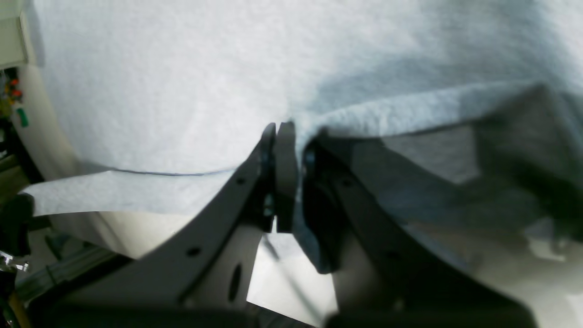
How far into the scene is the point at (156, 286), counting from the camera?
Around 49 mm

